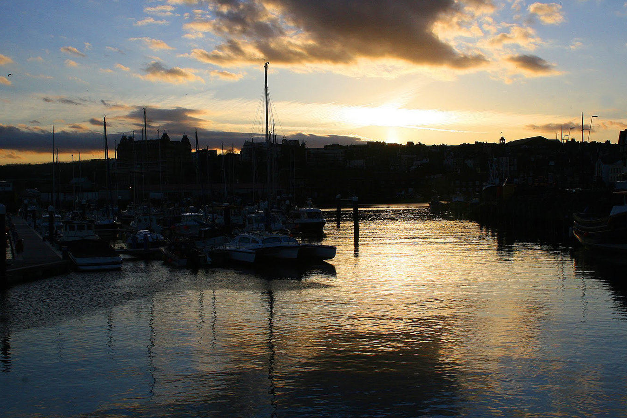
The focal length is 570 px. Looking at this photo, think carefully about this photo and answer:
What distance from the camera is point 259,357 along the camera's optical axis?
1772 cm

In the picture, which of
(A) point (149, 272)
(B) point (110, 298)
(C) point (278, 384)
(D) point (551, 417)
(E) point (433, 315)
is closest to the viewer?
(D) point (551, 417)

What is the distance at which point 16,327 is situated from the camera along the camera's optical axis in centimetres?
2272

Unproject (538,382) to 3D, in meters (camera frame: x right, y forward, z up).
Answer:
(5.93, 15.12, -4.58)

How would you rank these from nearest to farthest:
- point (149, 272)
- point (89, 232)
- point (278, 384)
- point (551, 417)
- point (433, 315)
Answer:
point (551, 417) < point (278, 384) < point (433, 315) < point (149, 272) < point (89, 232)

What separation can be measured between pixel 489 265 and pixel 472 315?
18035 millimetres

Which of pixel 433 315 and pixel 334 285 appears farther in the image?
pixel 334 285

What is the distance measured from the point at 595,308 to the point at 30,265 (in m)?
32.6

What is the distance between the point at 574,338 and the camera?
65.0ft

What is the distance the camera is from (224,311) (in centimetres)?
2552

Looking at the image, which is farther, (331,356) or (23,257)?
(23,257)

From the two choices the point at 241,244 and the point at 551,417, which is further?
the point at 241,244

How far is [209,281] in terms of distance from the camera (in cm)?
3525

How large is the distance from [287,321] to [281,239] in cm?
1915

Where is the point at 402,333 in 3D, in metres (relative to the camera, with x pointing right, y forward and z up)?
(3.24, 20.79, -4.51)

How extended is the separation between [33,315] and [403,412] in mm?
18614

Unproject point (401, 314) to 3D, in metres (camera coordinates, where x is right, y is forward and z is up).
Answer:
(3.71, 24.06, -4.45)

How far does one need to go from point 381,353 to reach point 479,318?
264 inches

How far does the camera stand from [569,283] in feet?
106

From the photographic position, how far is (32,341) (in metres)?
20.5

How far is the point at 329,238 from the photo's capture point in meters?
67.7

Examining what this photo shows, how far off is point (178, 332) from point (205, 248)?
1046 inches

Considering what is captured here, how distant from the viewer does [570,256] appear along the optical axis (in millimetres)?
45358
